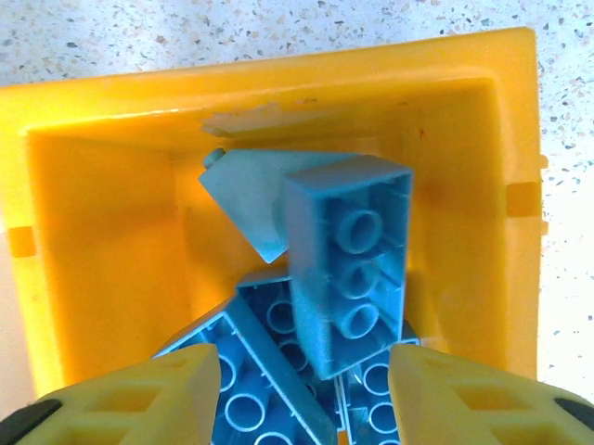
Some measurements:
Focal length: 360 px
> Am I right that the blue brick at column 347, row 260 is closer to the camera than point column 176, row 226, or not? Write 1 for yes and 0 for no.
1
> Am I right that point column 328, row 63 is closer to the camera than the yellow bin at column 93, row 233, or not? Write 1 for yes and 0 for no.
1
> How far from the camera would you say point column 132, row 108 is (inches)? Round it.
3 inches
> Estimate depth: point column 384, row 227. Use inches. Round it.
4 inches
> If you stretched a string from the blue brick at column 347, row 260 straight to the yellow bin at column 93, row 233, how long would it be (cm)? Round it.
7 centimeters
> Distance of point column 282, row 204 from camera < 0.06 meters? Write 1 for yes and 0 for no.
0
